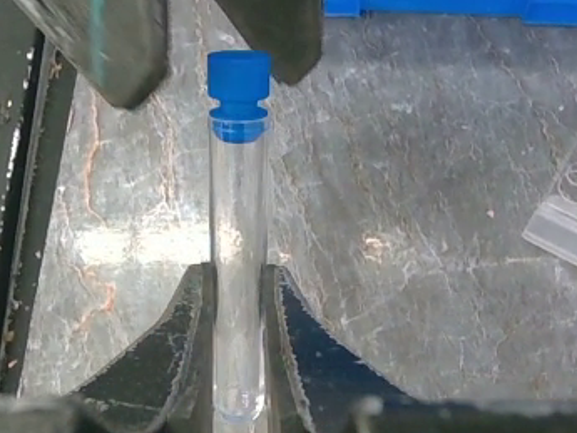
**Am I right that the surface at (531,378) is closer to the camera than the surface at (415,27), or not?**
yes

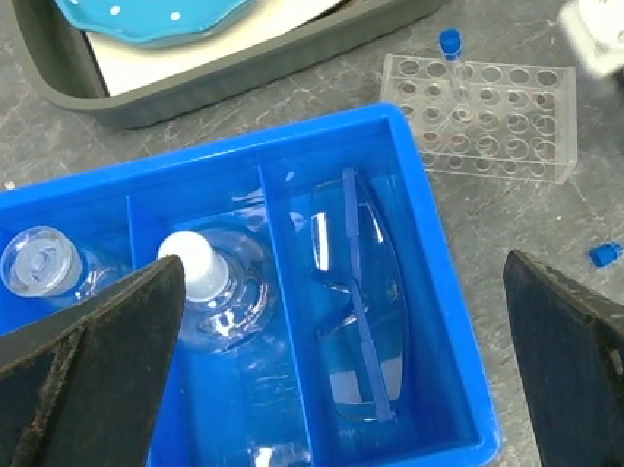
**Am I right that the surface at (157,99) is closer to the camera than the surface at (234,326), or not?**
no

